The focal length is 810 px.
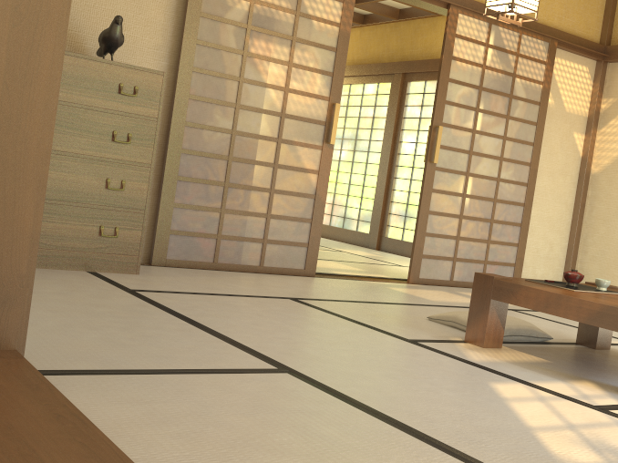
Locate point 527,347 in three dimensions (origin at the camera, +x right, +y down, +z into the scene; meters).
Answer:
(1.11, 0.59, 4.15)

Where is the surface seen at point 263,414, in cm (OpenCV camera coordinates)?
(-13, 51, 227)

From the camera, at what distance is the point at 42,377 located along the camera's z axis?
183 cm

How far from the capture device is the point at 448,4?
21.2ft

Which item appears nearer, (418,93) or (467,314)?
(467,314)

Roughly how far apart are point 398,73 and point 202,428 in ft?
27.9

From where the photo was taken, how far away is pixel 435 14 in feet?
31.4

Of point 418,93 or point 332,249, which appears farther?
point 418,93

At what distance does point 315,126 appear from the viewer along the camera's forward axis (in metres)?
5.87

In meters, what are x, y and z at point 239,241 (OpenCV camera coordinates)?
(-0.49, 0.07, 5.63)

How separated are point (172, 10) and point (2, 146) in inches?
138

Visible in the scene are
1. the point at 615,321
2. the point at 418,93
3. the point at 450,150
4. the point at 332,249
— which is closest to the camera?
the point at 615,321

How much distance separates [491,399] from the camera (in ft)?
9.43

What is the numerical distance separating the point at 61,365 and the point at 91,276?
6.40ft

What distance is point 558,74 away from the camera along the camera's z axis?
7.41 m

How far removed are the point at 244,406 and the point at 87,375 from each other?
482mm

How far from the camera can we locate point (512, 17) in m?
6.90

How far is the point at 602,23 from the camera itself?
767cm

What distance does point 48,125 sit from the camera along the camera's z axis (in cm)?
202

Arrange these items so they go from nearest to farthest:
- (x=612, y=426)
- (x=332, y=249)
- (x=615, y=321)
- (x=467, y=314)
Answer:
(x=612, y=426), (x=615, y=321), (x=467, y=314), (x=332, y=249)

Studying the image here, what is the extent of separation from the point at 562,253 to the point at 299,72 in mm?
3478

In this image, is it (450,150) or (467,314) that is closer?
(467,314)

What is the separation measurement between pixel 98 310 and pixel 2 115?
63.5 inches
